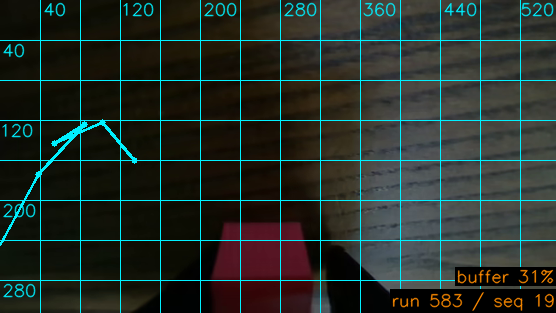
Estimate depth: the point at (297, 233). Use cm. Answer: About 9.2cm
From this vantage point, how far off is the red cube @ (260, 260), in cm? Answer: About 7.9cm
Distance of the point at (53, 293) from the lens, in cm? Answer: About 10.2cm
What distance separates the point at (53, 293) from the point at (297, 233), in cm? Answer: About 9.3cm
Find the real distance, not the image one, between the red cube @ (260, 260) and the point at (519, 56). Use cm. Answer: About 10.0cm
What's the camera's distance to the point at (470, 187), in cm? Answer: About 9.8cm
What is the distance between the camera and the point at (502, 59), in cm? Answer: About 8.6cm
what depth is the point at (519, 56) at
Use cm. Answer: About 8.6cm
